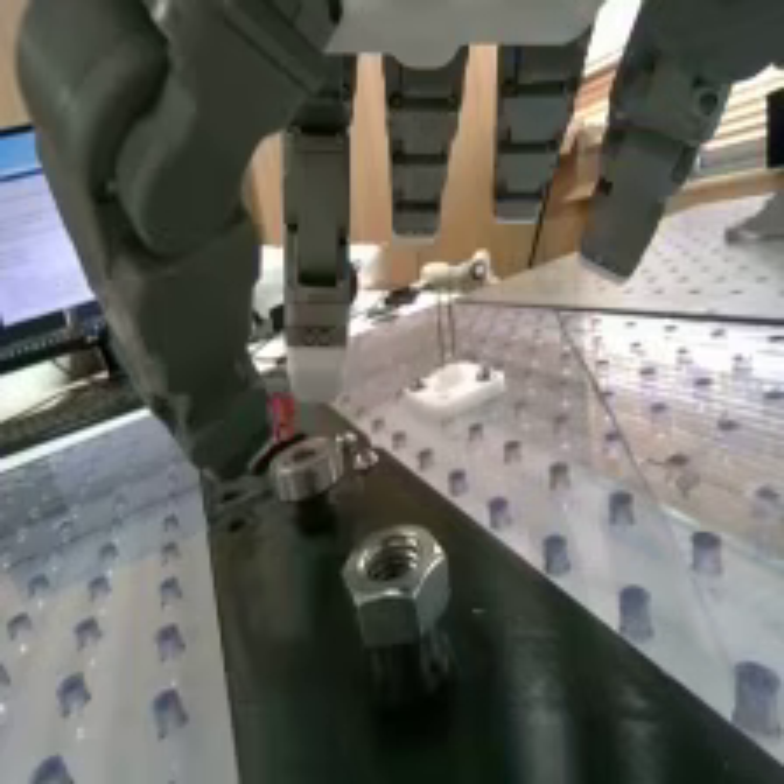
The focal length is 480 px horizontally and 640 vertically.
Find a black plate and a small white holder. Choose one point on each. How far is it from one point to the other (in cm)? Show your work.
Black plate: at (509, 701), depth ≈ 8.4 cm
Small white holder: at (456, 386), depth ≈ 22.9 cm
Offset in the image plane ≈ 4.4 cm
Depth offset = 22.9 − 8.4 = 14.5 cm
Total distance = √(offset in the image plane² + depth offset²) = √(4.4² + 14.5²) = 15.2 cm
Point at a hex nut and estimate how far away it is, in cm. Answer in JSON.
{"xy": [397, 586], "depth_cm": 8.6}
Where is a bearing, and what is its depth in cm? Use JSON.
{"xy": [309, 467], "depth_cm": 14.7}
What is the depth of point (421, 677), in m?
0.090
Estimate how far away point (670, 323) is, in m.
0.252
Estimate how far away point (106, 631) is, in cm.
14.6
